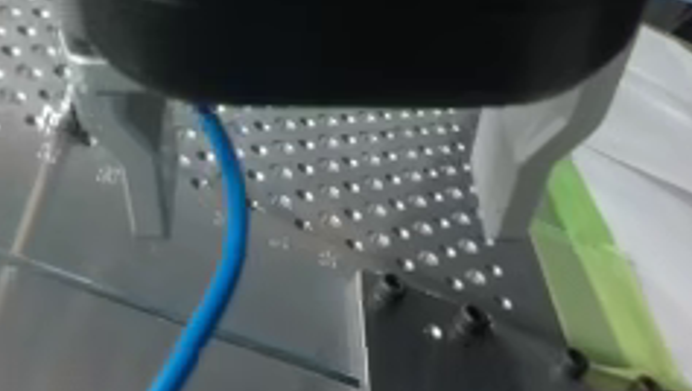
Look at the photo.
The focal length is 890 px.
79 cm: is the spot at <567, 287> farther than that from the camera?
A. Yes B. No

B.

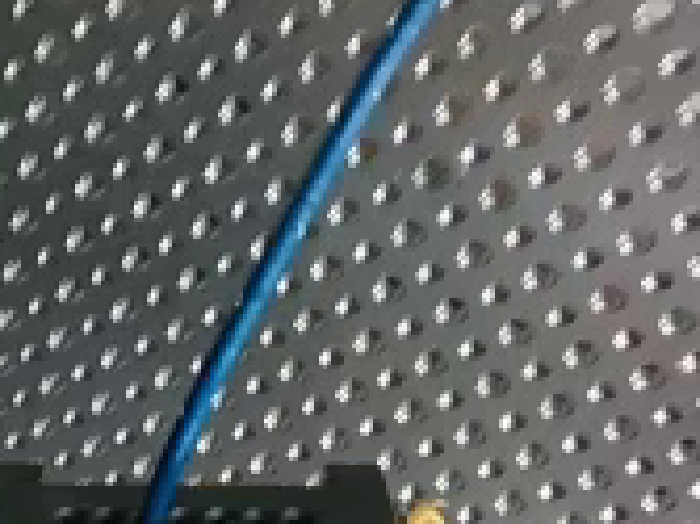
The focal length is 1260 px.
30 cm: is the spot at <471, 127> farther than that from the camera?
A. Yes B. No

A.

